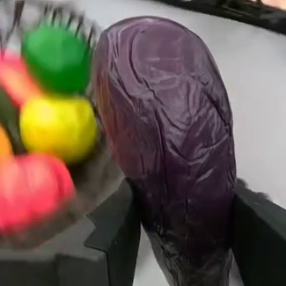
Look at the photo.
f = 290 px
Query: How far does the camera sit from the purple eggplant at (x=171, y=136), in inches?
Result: Roughly 3 in
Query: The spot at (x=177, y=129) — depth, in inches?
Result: Roughly 3 in
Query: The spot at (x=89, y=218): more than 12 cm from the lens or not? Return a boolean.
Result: False
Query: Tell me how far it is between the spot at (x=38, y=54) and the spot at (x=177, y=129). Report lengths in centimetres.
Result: Roughly 25 cm
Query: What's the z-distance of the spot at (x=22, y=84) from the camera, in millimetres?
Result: Roughly 318 mm
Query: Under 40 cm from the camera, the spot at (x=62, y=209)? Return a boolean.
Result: True
